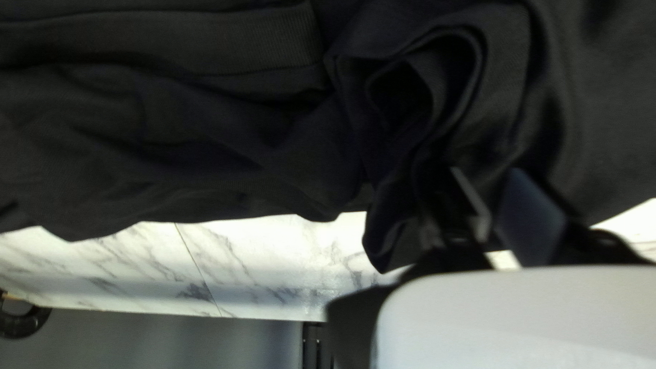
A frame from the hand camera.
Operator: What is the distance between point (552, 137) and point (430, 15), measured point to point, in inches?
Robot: Approximately 2.8 inches.
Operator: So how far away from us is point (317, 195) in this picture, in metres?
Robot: Approximately 0.190 metres.
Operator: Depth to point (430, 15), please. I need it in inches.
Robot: Approximately 5.0 inches.
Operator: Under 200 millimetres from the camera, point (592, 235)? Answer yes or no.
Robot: Yes.
